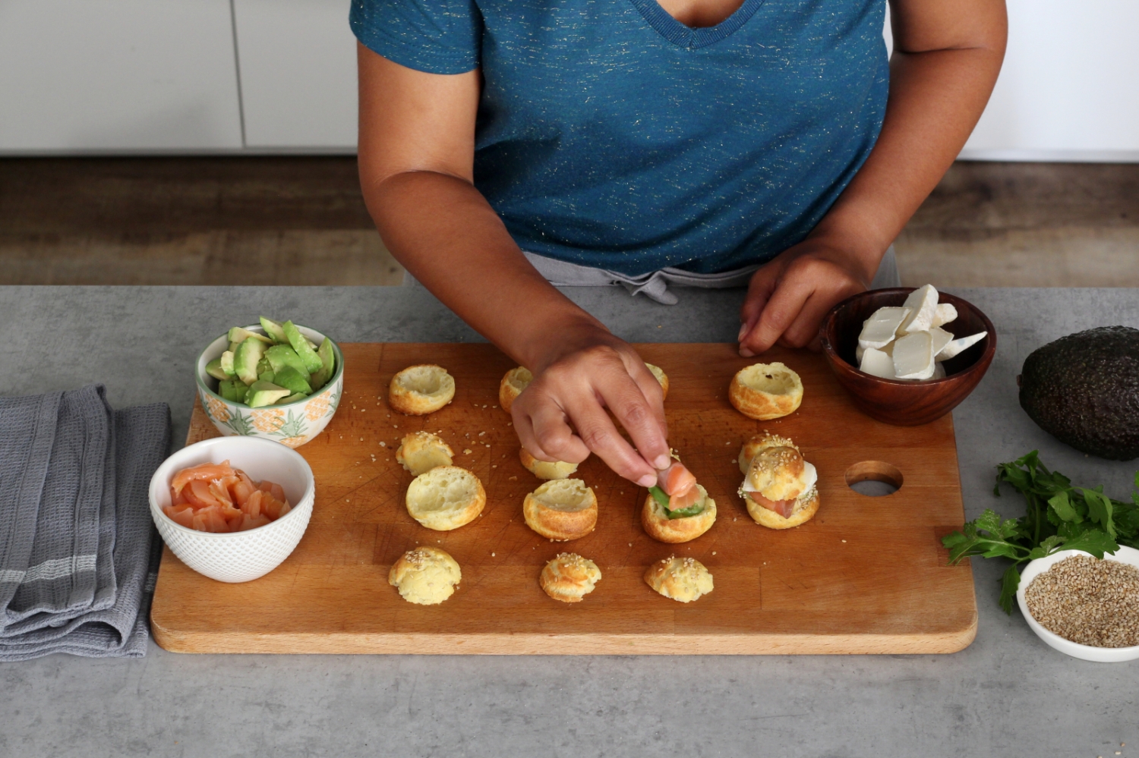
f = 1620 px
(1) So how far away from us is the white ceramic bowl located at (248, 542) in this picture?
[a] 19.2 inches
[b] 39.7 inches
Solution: b
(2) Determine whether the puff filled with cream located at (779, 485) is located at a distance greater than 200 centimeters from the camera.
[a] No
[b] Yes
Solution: a
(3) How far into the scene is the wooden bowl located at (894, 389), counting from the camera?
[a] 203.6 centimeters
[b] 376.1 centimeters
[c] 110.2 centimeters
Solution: c
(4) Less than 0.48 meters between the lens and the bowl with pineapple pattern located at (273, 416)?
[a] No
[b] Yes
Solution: a
